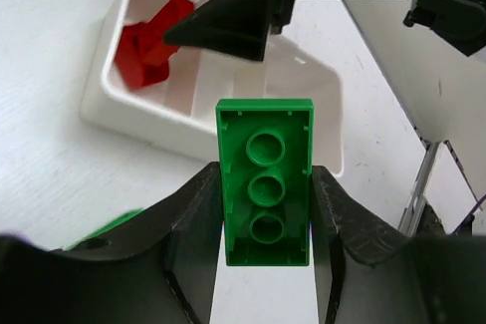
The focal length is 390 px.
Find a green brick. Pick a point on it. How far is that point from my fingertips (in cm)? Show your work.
Where the fingertips would meet: pixel (267, 173), depth ~ 14.9 cm
Green brick: pixel (265, 135), depth ~ 13.3 cm
Forward = object depth - fingertip depth = 13.3 - 14.9 = -1.6 cm
Right of the fingertips ~ 0.0 cm
Down from the fingertips ~ -1.5 cm
Total distance = sqrt(forward**2 + right**2 + down**2) = sqrt((-1.6)**2 + 0.0**2 + (-1.5)**2) = 2.2 cm
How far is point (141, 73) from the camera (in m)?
0.362
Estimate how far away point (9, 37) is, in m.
0.331
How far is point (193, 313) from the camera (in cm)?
9.6
